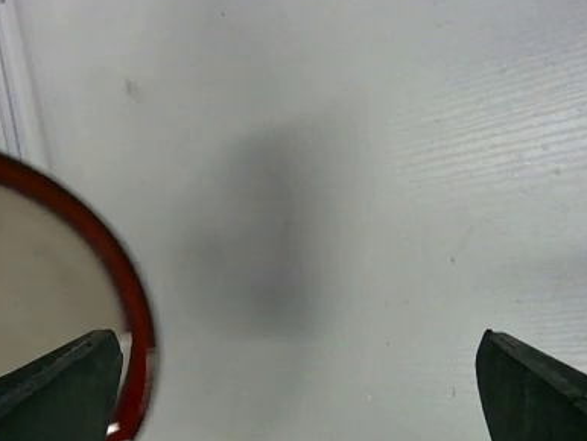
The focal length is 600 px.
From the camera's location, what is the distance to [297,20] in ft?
1.081

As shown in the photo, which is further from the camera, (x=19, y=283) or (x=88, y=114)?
(x=88, y=114)

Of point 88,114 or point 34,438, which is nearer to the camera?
point 34,438

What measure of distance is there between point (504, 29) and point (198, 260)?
24.7 cm

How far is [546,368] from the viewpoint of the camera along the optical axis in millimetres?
110

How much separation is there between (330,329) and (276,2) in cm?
18.6

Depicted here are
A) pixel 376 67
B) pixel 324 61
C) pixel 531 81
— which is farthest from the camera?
pixel 324 61

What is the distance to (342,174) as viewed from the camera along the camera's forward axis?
0.323 m

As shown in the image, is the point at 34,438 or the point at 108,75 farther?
the point at 108,75

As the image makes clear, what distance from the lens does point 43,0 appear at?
1.648ft

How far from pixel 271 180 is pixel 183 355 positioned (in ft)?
0.550

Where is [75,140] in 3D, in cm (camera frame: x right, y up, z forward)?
(-18.1, 6.6, 50.2)

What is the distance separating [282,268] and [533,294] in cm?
15.1

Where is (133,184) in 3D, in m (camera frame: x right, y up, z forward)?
(-0.121, 0.027, 0.455)

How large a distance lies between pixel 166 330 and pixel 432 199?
0.251 meters

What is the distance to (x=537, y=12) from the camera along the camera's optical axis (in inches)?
9.71

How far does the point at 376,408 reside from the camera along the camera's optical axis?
32.9 centimetres

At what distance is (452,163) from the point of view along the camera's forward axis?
0.280 metres

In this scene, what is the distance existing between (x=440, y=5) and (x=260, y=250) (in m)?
0.174

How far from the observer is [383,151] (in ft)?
0.998

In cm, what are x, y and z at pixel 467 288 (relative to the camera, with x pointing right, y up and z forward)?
(8.3, -3.2, 28.3)

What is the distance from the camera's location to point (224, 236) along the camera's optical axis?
39.5 cm

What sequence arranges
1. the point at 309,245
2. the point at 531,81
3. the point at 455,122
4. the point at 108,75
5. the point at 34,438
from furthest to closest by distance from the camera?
the point at 108,75 > the point at 309,245 > the point at 455,122 > the point at 531,81 > the point at 34,438
